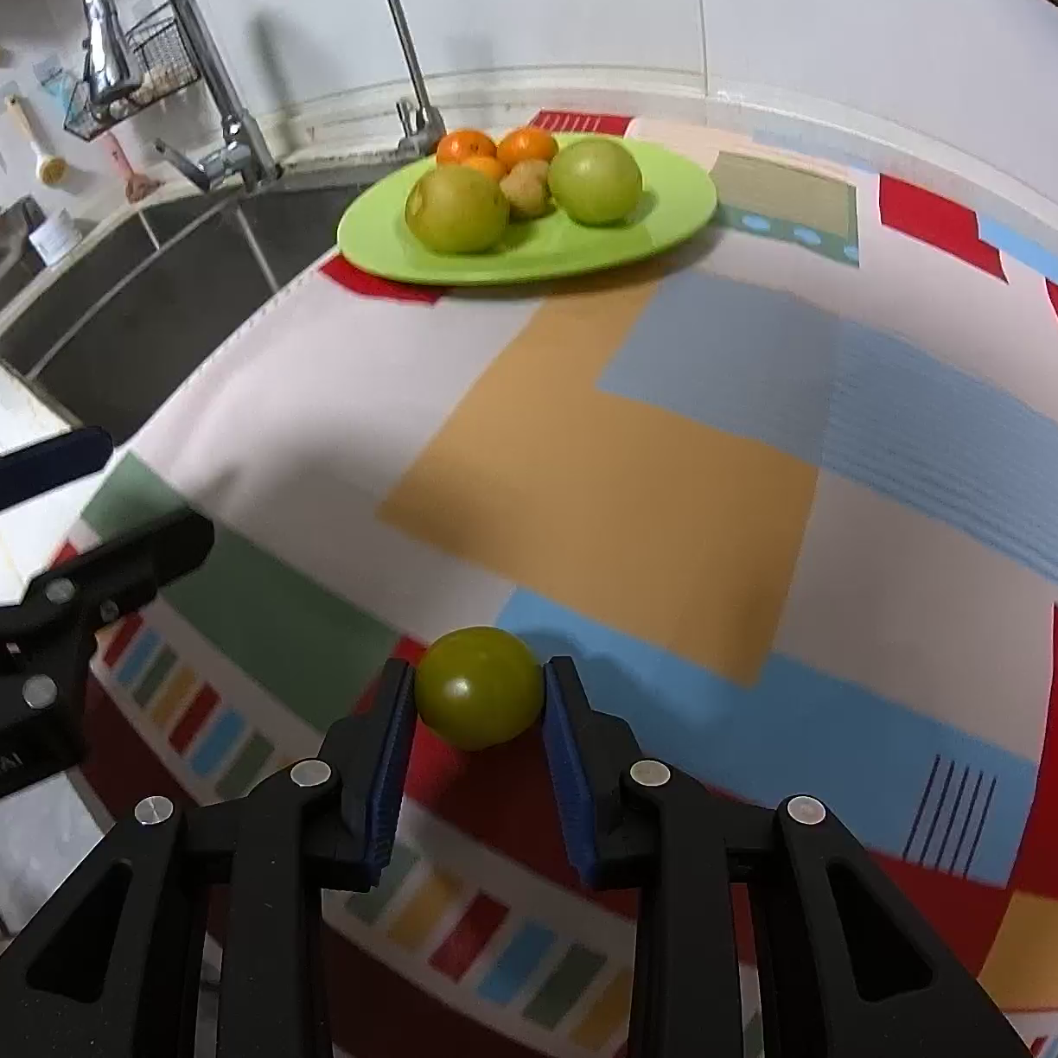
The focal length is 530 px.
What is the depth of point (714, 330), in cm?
19.4
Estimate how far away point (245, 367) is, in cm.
23.1
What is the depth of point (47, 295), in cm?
58.5
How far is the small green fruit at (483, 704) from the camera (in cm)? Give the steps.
True size: about 2.8 cm
Endpoints: (460, 629), (497, 745)
Size in pixels = sqrt((497 - 460)^2 + (745 - 629)^2) = 122 px
Distance = focal length * true size / size in pixels = 530 * 2.8 / 122 = 12.2 cm
